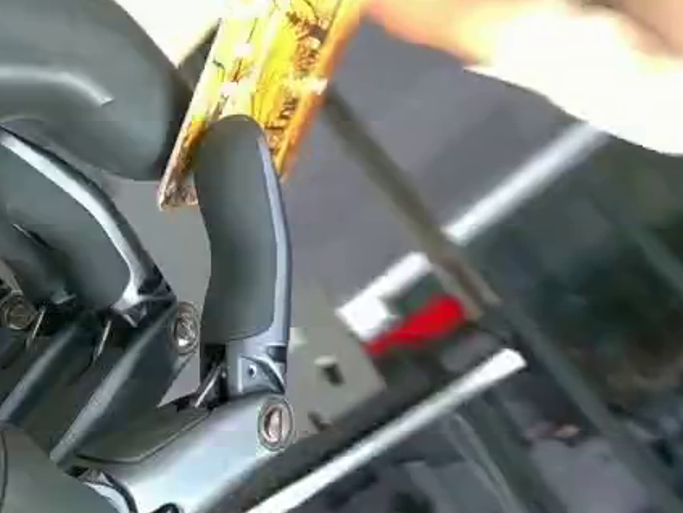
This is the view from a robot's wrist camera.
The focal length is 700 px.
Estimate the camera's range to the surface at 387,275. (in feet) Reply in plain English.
Roughly 11.1 ft.
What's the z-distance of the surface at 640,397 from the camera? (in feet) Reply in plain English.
Roughly 11.2 ft from the viewpoint.
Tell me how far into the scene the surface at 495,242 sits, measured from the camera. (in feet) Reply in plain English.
Its depth is about 12.4 ft.
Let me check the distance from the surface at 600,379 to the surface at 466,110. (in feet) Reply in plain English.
It comes to 5.4 ft.
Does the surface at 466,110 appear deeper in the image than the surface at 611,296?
No
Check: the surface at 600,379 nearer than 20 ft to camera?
Yes
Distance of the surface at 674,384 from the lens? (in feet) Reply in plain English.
That's 11.1 ft.
